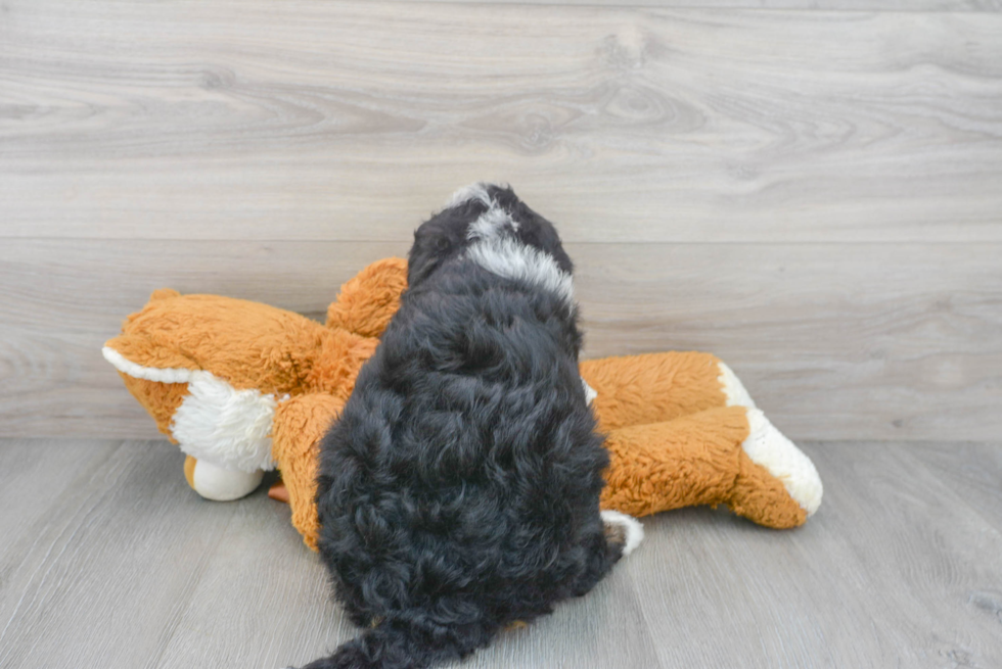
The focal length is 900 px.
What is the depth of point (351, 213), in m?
0.682
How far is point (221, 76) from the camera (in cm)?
65.2
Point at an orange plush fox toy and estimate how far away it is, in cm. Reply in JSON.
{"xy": [313, 371], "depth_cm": 61.0}
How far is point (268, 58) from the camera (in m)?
0.651
